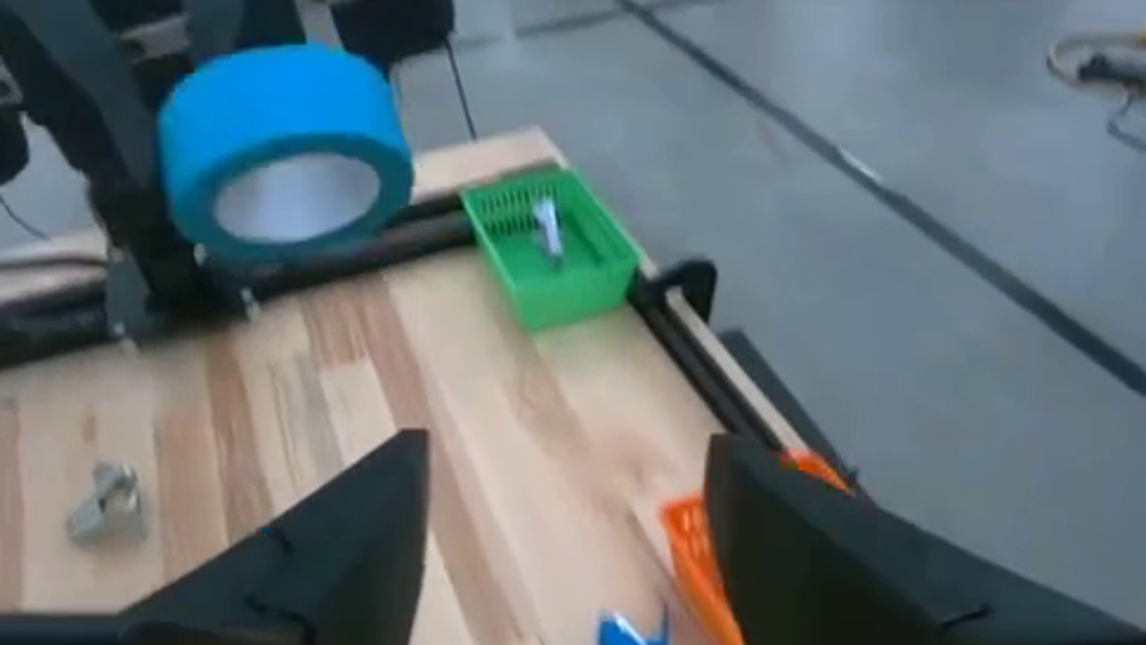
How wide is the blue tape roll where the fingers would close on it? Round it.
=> about 0.06m
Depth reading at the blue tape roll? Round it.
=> about 0.17m
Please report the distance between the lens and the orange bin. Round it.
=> about 0.46m
